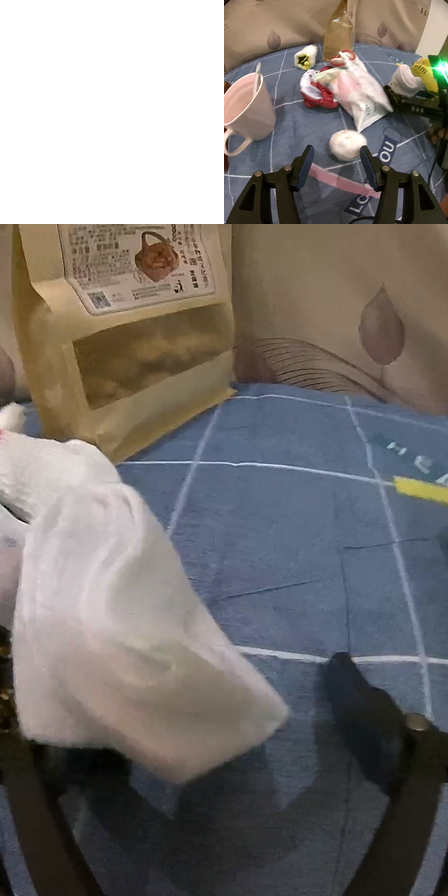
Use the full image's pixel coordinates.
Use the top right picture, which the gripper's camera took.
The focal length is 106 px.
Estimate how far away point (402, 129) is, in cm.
17.3
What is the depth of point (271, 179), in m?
0.06
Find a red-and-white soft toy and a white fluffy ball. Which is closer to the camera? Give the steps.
Red-and-white soft toy: at (317, 93), depth ≈ 16.0 cm
White fluffy ball: at (347, 145), depth ≈ 12.2 cm
Comparison: 12.2 < 16.0
Answer: white fluffy ball
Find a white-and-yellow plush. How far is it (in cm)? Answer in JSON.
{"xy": [305, 57], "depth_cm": 22.0}
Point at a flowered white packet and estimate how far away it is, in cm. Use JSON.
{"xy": [360, 96], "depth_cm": 14.2}
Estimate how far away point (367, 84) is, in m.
0.14
